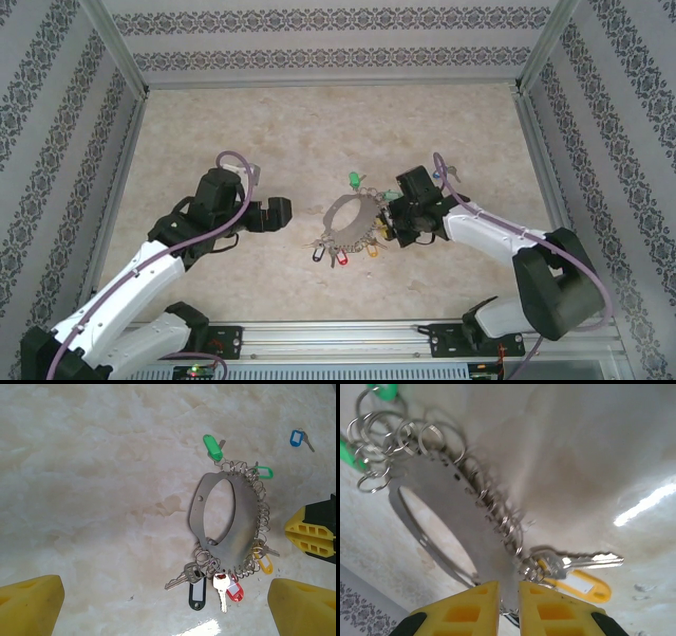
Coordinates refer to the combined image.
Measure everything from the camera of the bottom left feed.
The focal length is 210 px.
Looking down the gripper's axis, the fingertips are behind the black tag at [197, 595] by 4.8 in.
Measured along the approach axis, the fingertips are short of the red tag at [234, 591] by 5.5 in.
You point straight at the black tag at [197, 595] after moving 1.6 in right and 5.5 in down.
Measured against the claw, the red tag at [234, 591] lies right.
